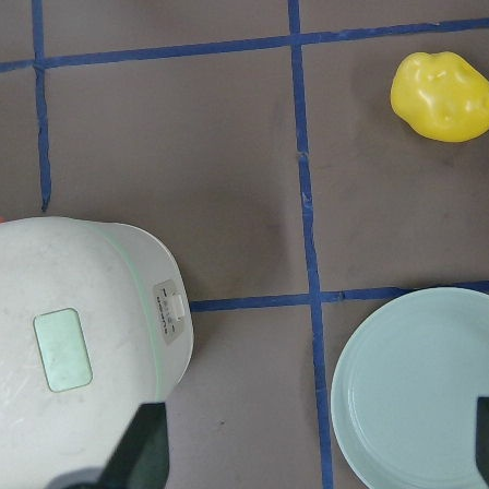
gripper needs to line up with the yellow pepper at (442, 96) — move left or right? Answer: right
in this photo, which way does the pale green button at (58, 330) have to slide to end up at the yellow pepper at (442, 96): right or left? Answer: right
Compared with the yellow pepper at (442, 96), is the pale green button at (58, 330) closer to the camera or farther from it? Answer: closer
